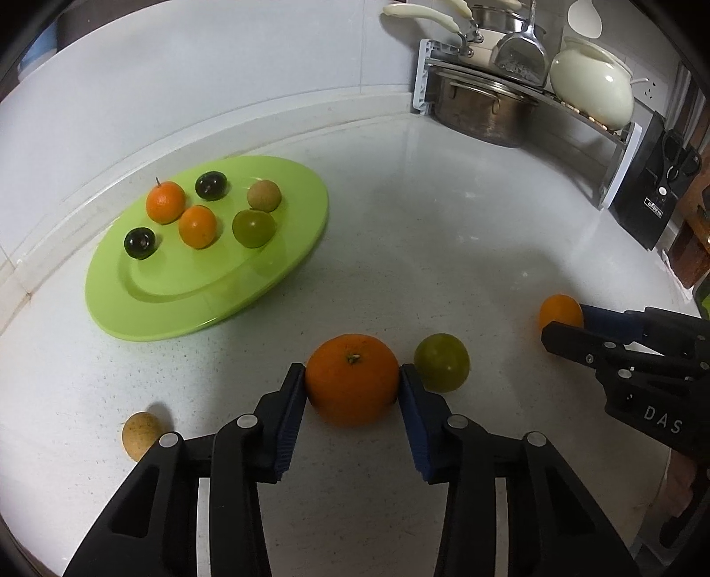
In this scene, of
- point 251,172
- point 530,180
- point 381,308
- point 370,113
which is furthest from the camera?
point 370,113

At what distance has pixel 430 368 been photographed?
0.114 metres

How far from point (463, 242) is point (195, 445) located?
20.8cm

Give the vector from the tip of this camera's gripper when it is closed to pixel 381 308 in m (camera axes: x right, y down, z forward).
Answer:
(0.018, -0.030, 0.026)

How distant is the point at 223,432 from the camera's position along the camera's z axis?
0.067 metres

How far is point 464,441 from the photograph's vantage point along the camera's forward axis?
65 millimetres

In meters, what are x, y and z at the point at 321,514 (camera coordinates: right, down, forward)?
(-0.013, 0.092, 0.090)

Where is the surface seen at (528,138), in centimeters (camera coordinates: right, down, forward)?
(39.7, -36.4, 43.7)

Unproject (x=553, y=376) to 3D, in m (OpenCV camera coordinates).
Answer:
(0.123, 0.046, 0.128)

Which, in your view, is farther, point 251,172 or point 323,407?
point 251,172

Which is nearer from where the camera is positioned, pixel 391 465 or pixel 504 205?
pixel 391 465

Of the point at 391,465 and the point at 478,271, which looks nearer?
the point at 391,465

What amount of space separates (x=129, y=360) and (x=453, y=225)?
259mm

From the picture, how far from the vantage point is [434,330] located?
0.148 m

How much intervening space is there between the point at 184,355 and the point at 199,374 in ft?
0.055

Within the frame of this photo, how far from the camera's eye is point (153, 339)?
120 millimetres

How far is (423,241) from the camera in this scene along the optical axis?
0.193 metres

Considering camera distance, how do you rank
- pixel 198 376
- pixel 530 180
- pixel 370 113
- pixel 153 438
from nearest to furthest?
pixel 153 438
pixel 198 376
pixel 530 180
pixel 370 113

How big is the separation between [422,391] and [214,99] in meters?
0.361

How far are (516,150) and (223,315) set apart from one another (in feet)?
1.689

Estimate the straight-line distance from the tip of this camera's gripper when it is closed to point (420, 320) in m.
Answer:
0.051

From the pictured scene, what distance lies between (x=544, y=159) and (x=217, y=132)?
54.6 cm

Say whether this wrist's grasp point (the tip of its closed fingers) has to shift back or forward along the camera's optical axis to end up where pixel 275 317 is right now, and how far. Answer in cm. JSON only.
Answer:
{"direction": "forward", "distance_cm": 2.0}

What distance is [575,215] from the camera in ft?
0.817

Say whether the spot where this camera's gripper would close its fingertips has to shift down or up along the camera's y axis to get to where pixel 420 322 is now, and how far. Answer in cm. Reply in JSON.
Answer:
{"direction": "up", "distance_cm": 2.2}

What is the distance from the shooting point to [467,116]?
13.75 inches

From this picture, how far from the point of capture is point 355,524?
8.8cm
